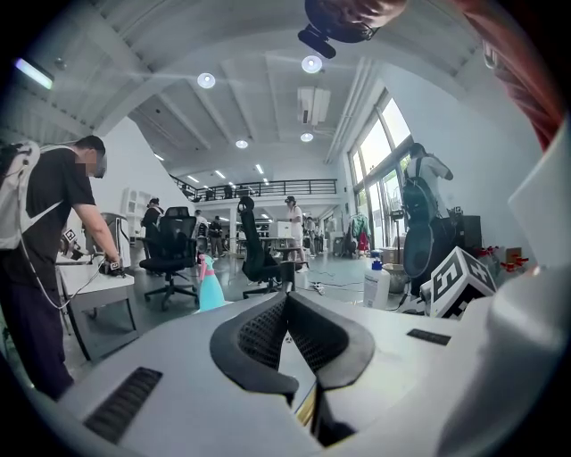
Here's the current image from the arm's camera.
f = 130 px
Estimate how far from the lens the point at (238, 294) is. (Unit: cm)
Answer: Approximately 187.1 cm.
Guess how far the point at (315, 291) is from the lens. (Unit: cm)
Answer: Approximately 199.5 cm.
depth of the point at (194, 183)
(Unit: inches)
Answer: Approximately 327.6 in.
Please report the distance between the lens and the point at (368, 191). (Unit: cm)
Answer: Approximately 478.8 cm.
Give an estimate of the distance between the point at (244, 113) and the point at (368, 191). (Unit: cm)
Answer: Approximately 669.4 cm.
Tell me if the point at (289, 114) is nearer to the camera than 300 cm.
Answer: No.
